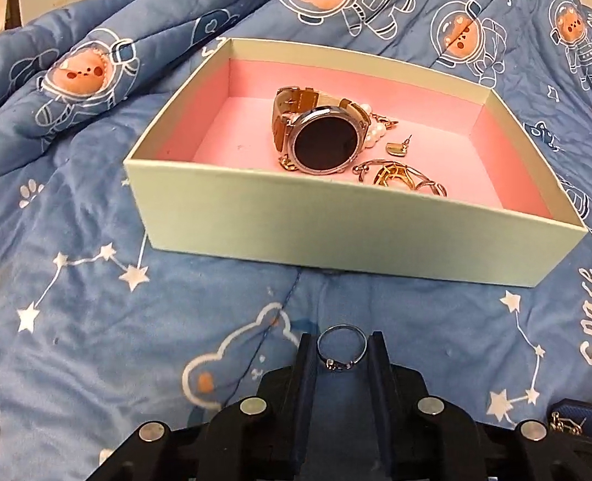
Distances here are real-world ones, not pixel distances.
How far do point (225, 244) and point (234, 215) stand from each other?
1.9 cm

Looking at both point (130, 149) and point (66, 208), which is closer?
point (66, 208)

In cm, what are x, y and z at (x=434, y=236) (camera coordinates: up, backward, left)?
(0.2, -12.4, -5.4)

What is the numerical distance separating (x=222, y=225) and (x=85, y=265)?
67mm

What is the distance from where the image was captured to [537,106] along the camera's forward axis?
293mm

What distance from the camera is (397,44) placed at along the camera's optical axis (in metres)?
0.262

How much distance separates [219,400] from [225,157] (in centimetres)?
13.3

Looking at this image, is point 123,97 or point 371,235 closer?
point 371,235

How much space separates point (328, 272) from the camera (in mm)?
146

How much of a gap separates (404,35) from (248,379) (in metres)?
0.302

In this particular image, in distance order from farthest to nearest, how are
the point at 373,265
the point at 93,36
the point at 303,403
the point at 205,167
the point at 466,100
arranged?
the point at 466,100
the point at 93,36
the point at 373,265
the point at 205,167
the point at 303,403

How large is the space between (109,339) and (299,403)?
0.254 ft

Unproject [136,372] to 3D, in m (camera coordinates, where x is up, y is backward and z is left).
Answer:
(-0.046, -0.105, 0.059)

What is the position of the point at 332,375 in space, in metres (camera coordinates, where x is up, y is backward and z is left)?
(-0.049, -0.115, -0.012)

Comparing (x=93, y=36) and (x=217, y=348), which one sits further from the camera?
(x=93, y=36)

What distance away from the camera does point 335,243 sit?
133 mm

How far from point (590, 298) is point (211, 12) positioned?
33.0cm

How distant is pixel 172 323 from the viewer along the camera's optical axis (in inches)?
4.75

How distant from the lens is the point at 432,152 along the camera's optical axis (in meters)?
0.217

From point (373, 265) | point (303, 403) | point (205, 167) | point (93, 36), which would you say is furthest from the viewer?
point (93, 36)

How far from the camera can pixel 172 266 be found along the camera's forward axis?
0.138 m

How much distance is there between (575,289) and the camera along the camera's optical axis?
0.147 metres

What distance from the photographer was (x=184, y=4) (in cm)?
19.3
